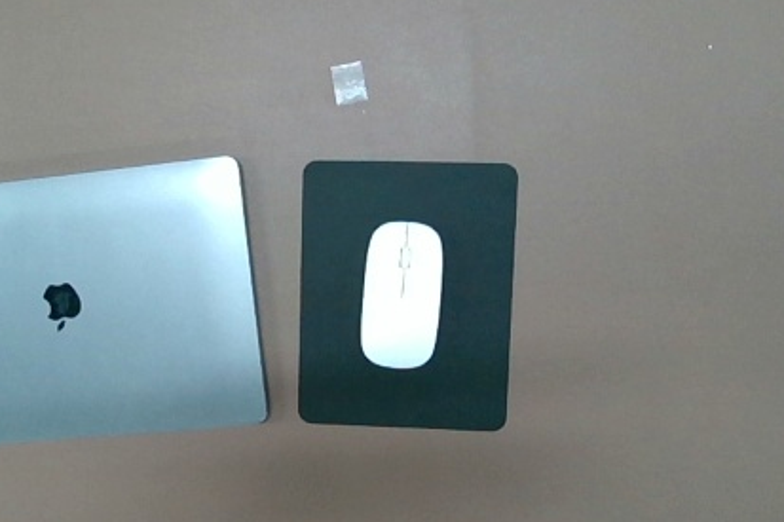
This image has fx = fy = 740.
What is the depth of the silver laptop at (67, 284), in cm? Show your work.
Physical span ≈ 20.8 cm
Opposite edges: (55, 178), (86, 436)
Span in the image = sqrt((86 - 55)^2 + (436 - 178)^2) = 260 px
Depth = focal length * physical span / span in the image = 740 * 20.8 / 260 = 59.2 cm
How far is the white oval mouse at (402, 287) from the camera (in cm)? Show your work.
Physical span ≈ 11.3 cm
Opposite edges: (397, 369), (407, 223)
Span in the image = sqrt((407 - 397)^2 + (369 - 223)^2) = 146 px
Depth = focal length * physical span / span in the image = 740 * 11.3 / 146 = 57.3 cm
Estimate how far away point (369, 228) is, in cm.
56.5
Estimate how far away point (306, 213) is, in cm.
56.8
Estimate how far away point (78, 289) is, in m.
0.579
